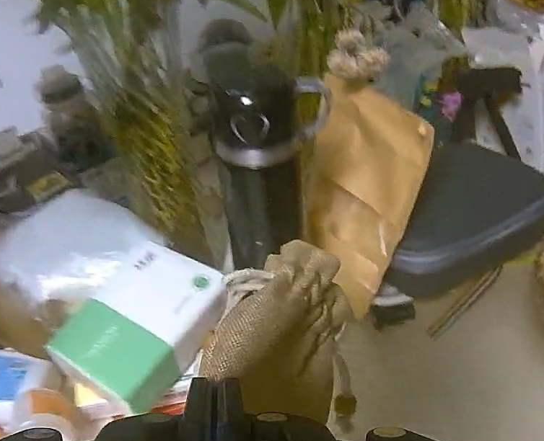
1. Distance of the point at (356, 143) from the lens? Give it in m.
0.482
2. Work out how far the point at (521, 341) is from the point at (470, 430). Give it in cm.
11.0
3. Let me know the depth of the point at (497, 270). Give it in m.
0.519
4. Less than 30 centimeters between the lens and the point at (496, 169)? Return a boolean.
false
